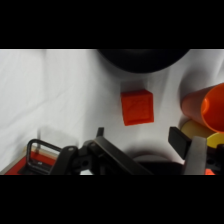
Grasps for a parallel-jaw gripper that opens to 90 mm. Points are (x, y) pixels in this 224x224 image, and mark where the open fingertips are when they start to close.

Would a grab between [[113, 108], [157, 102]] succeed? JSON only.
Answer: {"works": true}

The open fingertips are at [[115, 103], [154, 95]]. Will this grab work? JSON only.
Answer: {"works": true}

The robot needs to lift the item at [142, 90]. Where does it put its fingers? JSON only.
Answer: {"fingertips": [[116, 108], [154, 103]]}

